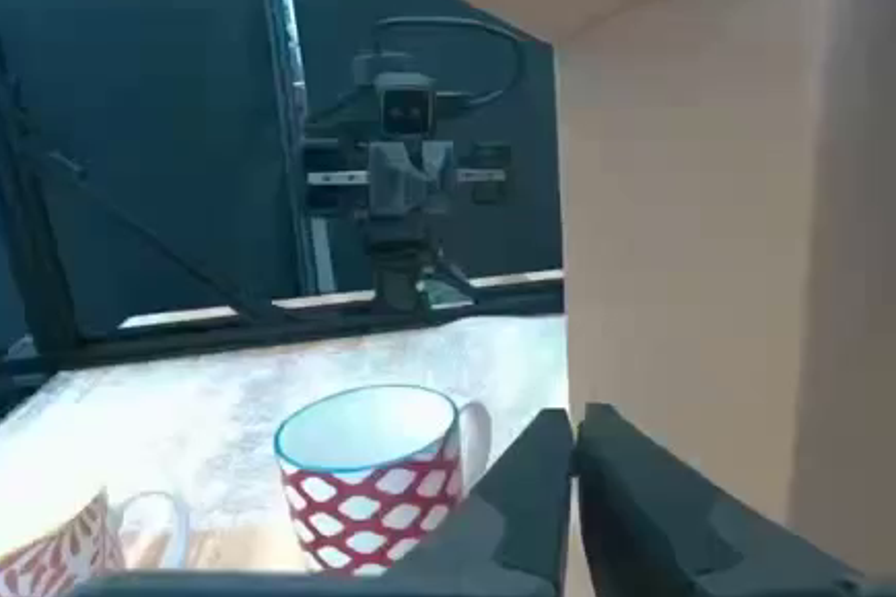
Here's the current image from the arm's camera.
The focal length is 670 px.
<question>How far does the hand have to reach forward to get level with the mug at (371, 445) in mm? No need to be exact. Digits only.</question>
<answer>196</answer>
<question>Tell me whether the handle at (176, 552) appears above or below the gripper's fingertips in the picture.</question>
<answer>below</answer>
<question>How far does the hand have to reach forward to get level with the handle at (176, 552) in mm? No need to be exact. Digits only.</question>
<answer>220</answer>
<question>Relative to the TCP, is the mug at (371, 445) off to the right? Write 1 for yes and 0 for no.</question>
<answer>0</answer>
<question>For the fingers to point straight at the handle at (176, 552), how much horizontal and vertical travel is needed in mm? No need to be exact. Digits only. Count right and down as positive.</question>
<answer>(-206, +212)</answer>
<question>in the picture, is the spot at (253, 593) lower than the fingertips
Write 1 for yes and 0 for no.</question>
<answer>1</answer>
